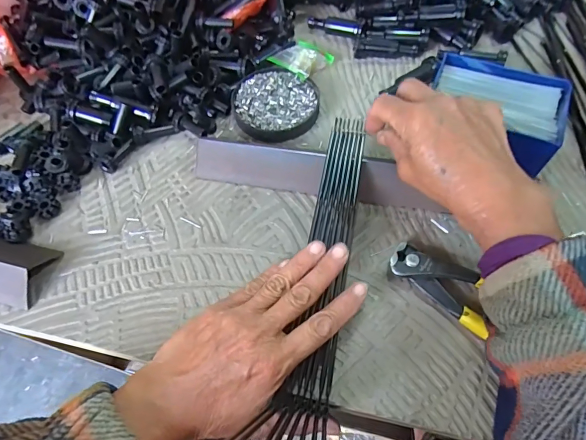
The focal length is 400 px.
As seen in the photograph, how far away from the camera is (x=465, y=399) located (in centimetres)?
26.2

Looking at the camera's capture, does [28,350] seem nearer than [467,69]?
No

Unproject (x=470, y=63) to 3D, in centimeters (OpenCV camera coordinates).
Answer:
(16.2, -14.3, 36.4)

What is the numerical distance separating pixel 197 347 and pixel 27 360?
1125mm

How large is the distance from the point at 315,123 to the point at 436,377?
9.65 inches

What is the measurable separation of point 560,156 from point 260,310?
0.996ft

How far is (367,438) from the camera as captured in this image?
0.956 metres

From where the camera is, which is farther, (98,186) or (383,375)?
(98,186)

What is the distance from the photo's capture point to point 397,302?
0.965ft

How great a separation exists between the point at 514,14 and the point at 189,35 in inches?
13.95

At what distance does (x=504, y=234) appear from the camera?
0.240m

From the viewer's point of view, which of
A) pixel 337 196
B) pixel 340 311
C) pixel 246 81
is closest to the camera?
pixel 340 311

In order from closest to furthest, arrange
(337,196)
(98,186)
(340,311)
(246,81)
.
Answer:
(340,311) < (337,196) < (98,186) < (246,81)

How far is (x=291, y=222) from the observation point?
0.333 m

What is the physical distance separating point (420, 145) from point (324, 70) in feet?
0.672

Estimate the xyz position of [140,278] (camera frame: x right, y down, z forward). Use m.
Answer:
(-0.119, 0.046, 0.310)

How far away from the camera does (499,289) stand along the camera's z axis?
237 mm

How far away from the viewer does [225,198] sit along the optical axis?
1.134 ft

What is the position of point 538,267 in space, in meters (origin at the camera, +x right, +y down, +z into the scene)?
(0.137, 0.027, 0.223)

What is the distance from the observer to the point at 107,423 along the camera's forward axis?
0.218 m

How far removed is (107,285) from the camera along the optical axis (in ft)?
1.014

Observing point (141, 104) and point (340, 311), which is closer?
point (340, 311)

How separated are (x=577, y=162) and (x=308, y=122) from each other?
0.802ft
